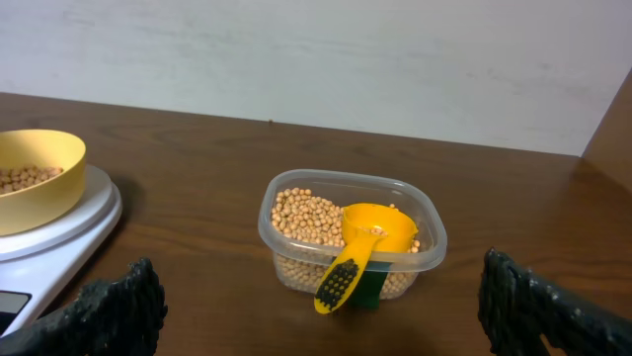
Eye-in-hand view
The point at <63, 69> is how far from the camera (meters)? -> About 0.560 m.
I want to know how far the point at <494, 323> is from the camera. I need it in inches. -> About 3.2 in.
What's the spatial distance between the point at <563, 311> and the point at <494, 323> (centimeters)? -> About 2.2 cm.
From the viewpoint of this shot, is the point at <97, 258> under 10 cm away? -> Nope.
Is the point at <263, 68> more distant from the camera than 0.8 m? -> Nope.
